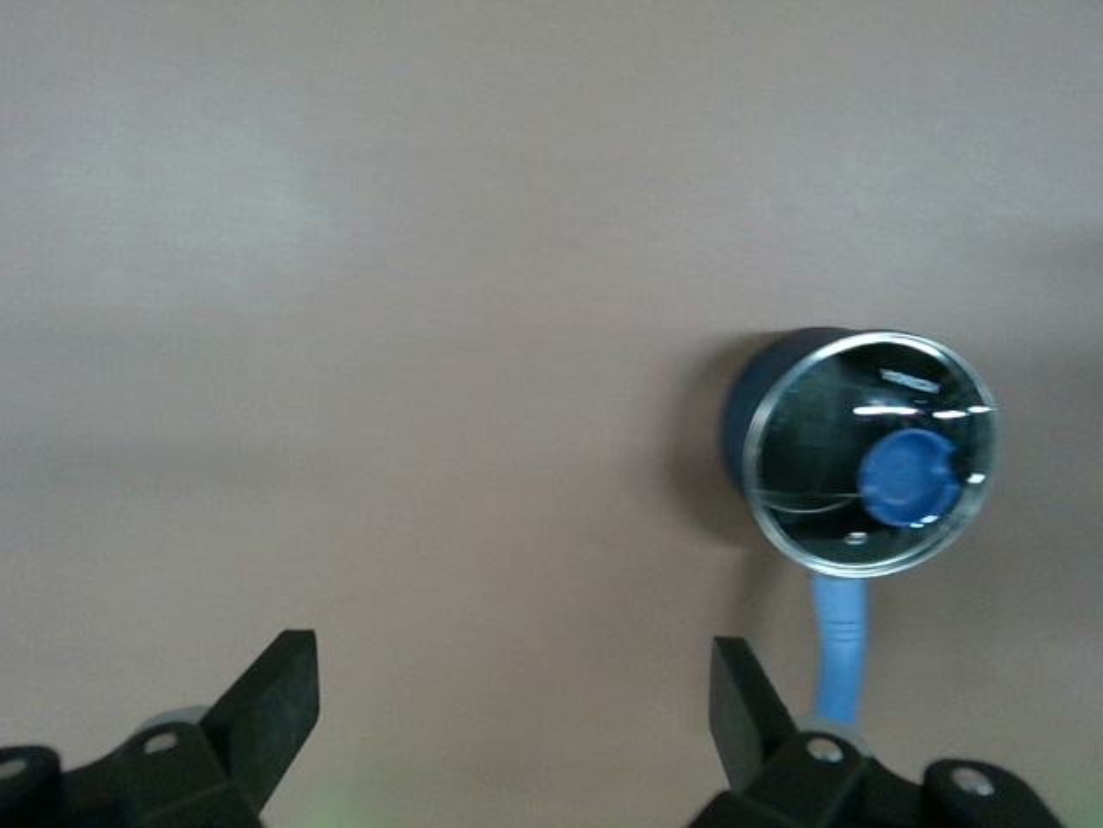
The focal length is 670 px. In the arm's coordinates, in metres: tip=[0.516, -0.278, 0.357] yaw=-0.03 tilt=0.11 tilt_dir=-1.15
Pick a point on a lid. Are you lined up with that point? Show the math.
Lid: pixel (914, 449)
Where the gripper would land: (519, 414)
Offset right in the image ≈ 0.237 m
Offset up in the image ≈ -0.004 m
Image right, in the arm's axes = (cos(yaw), sin(yaw)) = (cos(-0.03), sin(-0.03)) = (1.000, -0.030)
Image up, in the arm's axes = (-sin(yaw), cos(yaw)) = (0.030, 1.000)
Move = offset right · image right + offset up · image up = 0.237 · (1.000, -0.030) + (-0.004) · (0.030, 1.000) = (0.237, -0.011) m
Goal = tip + move = (0.516, -0.278) + (0.237, -0.011) = (0.753, -0.289) m
Distance to move = √(0.237² + (-0.011)²) = 0.237 m
Lined up (within 0.02 m)? 0.237 ≥ 0.02, so no
